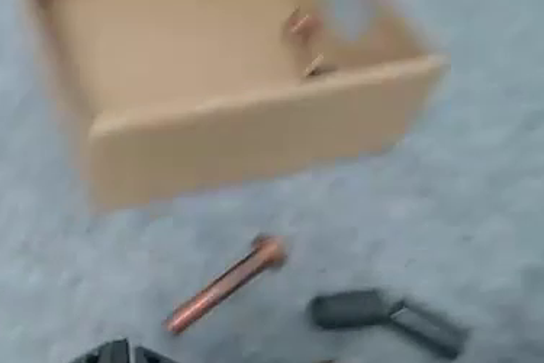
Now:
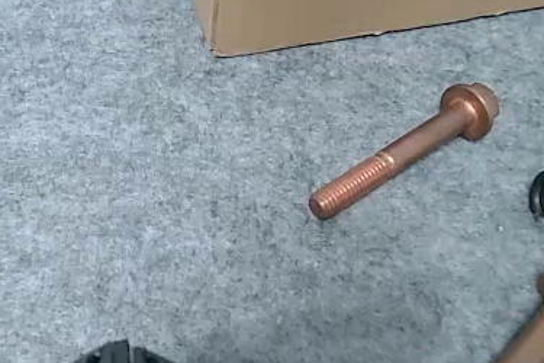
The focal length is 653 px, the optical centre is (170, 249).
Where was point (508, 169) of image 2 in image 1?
[298, 290]
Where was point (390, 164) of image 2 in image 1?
[217, 294]
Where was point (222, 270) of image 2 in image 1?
out of view
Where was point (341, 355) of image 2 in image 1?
out of view
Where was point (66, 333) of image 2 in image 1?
out of view
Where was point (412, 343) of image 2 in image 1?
out of view
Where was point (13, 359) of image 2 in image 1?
out of view
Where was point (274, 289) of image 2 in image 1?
out of view
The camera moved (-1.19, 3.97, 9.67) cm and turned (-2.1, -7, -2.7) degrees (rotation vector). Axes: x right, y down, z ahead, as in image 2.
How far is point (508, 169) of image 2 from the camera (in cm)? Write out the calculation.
Match in image 1: (298, 290)
Lens distortion: small
Corrected for the turn = (298, 290) rotated by (2.1, 7, 2.7) degrees = (381, 275)
Shift in x = 381 − 508 = -127 px
Pixels from centre = 381 − 170 = 211 px
Depth = (focal length × move right − pixels from centre × move ahead) / shift = (653 × (-1.19) − 211 × 9.67) / (-127) = (-777.07 − 2040.37) / (-127) = -2817.44 / (-127) = 22.2 cm
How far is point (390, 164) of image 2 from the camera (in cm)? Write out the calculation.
Match in image 1: (217, 294)
Lens distortion: small
Corrected for the turn = (217, 294) rotated by (2.1, 7, 2.7) degrees = (296, 275)
Shift in y = 275 − 164 = 111 px
Pixels from centre = 275 − 249 = 26 px
Depth = (focal length × move down − pixels from centre × move ahead) / shift = (653 × 3.97 − 26 × 9.67) / 111 = (2592.41 − 251.42) / 111 = 2340.99 / 111 = 21.1 cm
